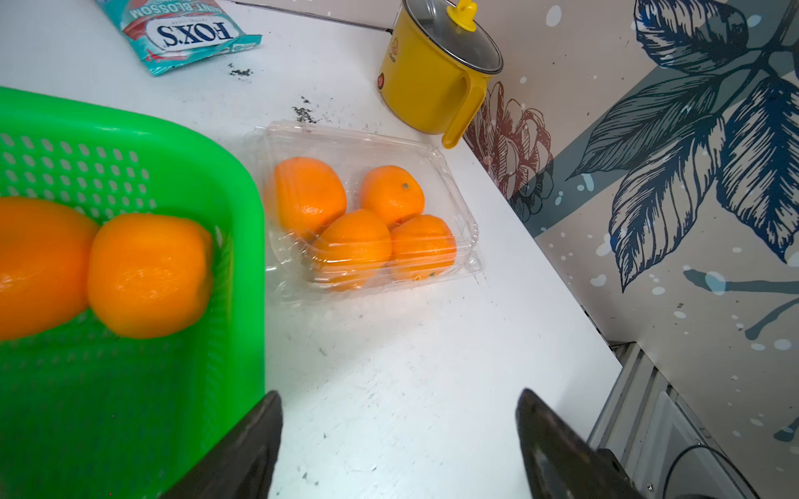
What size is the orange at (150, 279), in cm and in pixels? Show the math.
True size ≈ 6.8 cm
Edge pixels: (150, 214), (150, 337)
Size in the image = 337 - 214 = 123 px
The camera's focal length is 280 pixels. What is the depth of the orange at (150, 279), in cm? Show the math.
Depth = focal length * true size / size in the image = 280 * 6.8 / 123 = 15.5 cm
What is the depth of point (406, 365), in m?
0.273
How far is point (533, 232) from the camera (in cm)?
54.7
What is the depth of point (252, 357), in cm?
14.1
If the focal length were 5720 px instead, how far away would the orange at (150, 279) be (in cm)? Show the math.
Depth = focal length * true size / size in the image = 5720 * 6.8 / 123 = 316.2 cm
